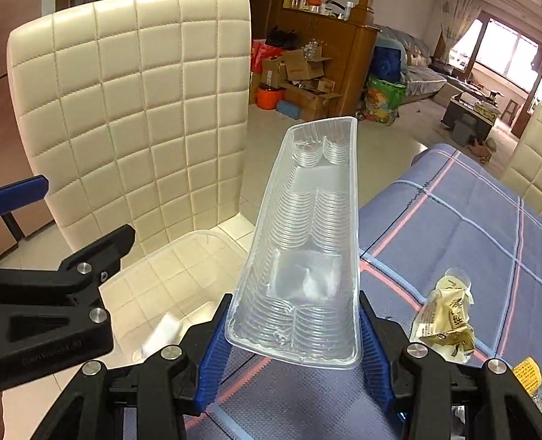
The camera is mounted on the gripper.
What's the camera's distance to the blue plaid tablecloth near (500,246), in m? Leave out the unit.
0.267

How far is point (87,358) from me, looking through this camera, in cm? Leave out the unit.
8.0

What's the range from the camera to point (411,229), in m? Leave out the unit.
0.265

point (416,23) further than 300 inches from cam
no

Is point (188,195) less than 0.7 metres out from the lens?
yes

